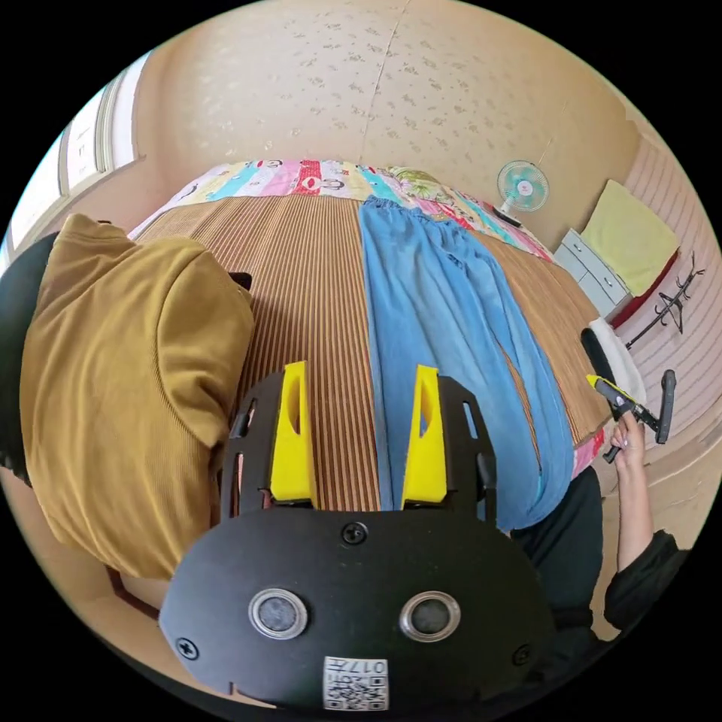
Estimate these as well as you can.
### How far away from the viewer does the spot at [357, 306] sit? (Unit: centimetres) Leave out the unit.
36.0

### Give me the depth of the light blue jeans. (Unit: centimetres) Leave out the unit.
39.5

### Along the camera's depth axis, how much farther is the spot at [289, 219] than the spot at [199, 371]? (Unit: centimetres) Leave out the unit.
34.0

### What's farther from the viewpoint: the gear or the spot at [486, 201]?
Gear not visible.

